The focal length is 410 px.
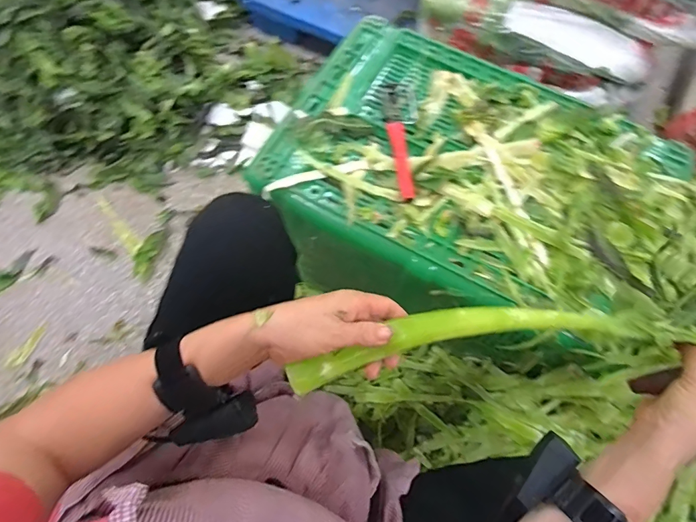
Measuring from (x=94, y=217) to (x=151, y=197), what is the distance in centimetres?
12.9

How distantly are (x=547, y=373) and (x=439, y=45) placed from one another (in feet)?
1.805

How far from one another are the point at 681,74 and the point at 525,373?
1055 millimetres

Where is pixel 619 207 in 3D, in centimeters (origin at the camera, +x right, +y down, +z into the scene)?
(38.3, -7.6, 56.6)

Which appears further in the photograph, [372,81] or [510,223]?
[372,81]

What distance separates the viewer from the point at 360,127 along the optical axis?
63.5 cm

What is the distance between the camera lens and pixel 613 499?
36.4 centimetres

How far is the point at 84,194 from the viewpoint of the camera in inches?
39.46

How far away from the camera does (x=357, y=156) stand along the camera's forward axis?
0.615 meters

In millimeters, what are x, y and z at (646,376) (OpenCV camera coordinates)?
(305, 117, 407)

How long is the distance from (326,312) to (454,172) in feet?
1.125

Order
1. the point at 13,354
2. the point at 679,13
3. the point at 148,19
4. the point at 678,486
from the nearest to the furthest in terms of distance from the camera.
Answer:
the point at 678,486 → the point at 679,13 → the point at 13,354 → the point at 148,19

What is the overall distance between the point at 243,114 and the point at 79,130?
373 millimetres

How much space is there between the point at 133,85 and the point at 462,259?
34.23 inches

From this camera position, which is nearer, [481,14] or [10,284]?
[481,14]

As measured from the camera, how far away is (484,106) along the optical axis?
0.634 m

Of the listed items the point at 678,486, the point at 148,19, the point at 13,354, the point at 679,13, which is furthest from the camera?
the point at 148,19

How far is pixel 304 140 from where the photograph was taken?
61.3 centimetres

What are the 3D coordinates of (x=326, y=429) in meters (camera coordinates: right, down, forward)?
(-0.023, 0.191, 0.472)

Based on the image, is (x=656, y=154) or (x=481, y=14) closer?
(x=656, y=154)

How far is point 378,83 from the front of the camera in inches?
26.22

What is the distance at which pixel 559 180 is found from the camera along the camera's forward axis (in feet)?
1.938

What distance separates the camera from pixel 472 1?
818 mm
